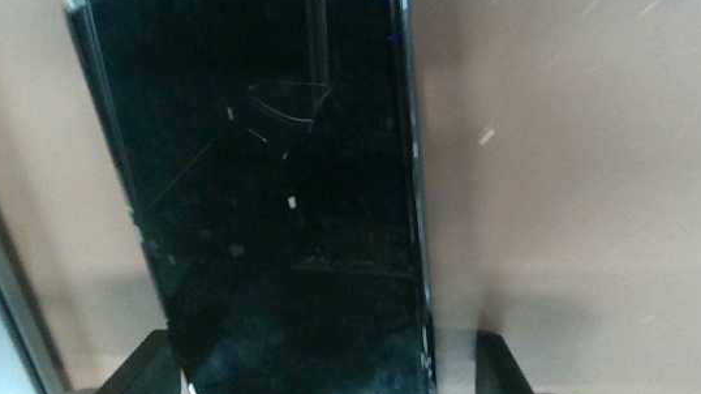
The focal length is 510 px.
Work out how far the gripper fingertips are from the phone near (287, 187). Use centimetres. About 7.6 cm
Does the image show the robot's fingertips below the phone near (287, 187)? Yes
